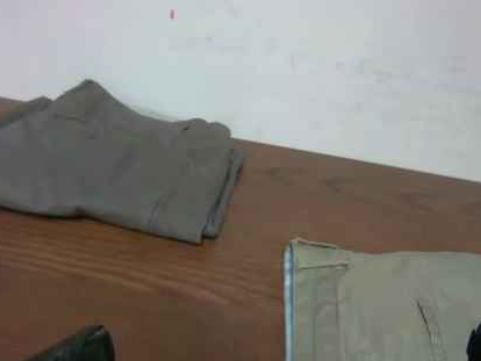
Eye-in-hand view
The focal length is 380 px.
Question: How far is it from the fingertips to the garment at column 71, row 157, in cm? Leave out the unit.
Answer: 42.2

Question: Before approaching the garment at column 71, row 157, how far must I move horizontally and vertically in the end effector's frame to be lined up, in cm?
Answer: 25.0 left / 6.1 down

